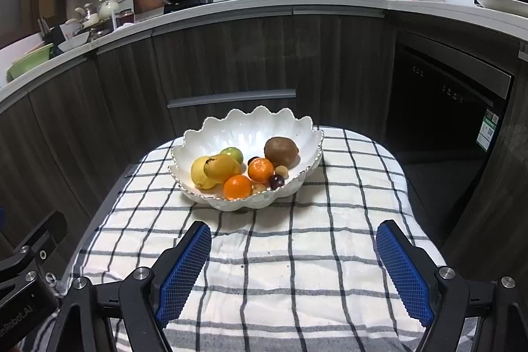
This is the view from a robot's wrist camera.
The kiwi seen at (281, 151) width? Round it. Roughly 6 centimeters.
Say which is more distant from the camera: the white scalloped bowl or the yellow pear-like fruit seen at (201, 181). The white scalloped bowl.
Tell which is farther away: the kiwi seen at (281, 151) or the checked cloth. The kiwi.
